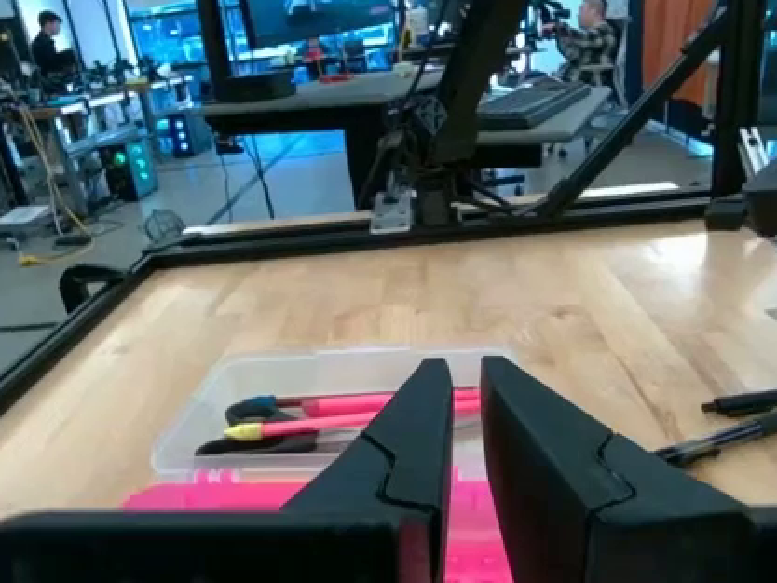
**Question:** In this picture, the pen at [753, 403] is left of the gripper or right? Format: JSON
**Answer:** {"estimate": "right"}

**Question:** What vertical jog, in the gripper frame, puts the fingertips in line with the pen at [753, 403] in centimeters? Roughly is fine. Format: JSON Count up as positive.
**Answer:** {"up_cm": -16}

